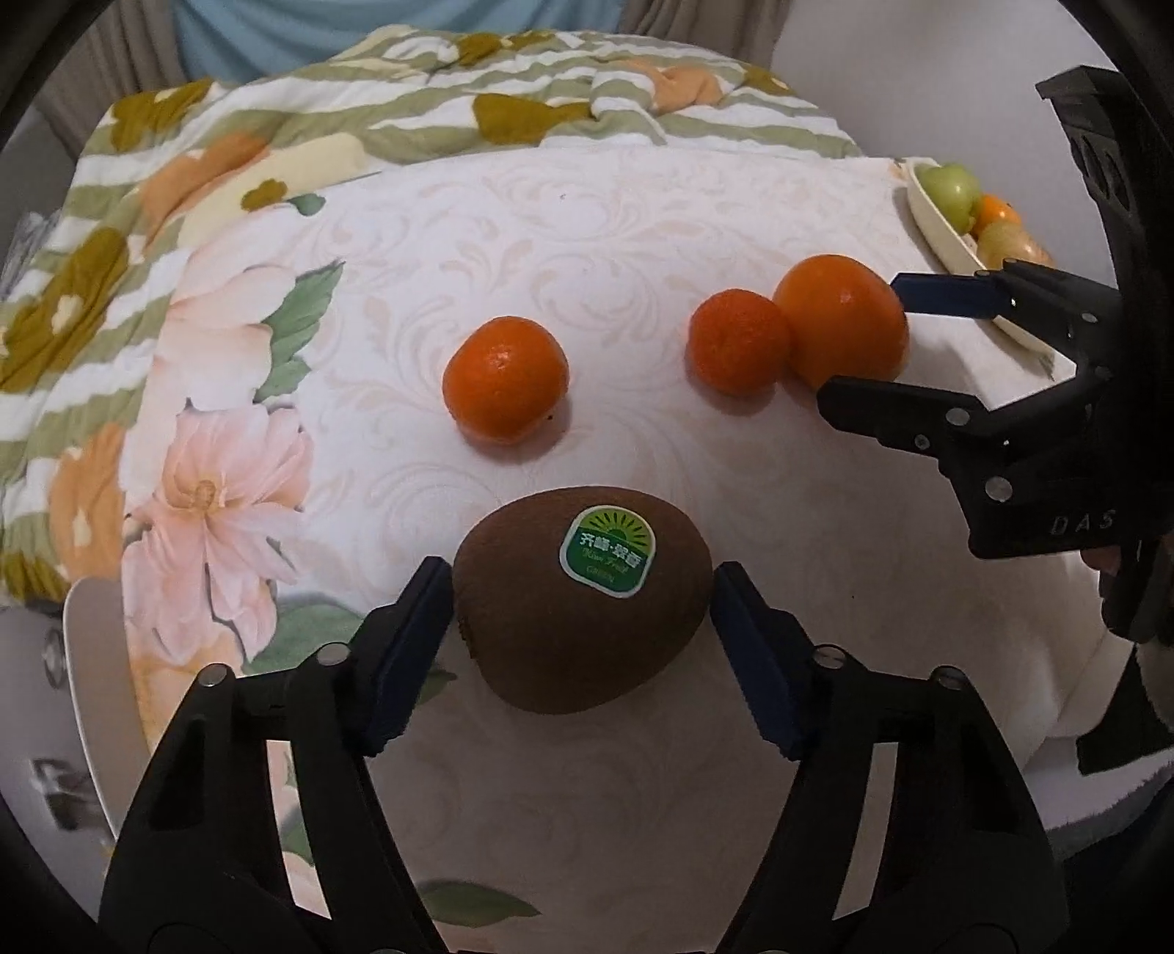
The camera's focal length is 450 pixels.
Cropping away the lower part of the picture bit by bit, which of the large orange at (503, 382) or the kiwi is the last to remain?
the large orange
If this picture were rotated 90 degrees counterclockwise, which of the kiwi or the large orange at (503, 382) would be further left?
the large orange
